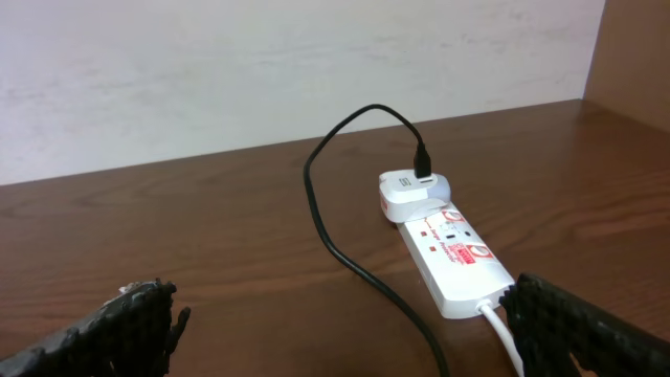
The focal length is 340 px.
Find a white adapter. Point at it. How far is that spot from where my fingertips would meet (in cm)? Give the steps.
Where the fingertips would meet: pixel (331, 311), depth ≈ 9.5 cm
White adapter: pixel (415, 197), depth ≈ 33.8 cm
Forward = object depth − fingertip depth = 33.8 − 9.5 = 24.3 cm
Right of the fingertips ≈ 8.3 cm
Down from the fingertips ≈ -2.5 cm
Distance = √(forward² + right² + down²) = √(24.3² + 8.3² + (-2.5)²) = 25.8 cm
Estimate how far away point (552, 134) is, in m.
0.530
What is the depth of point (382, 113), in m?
0.620
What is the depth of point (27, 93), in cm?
52.0
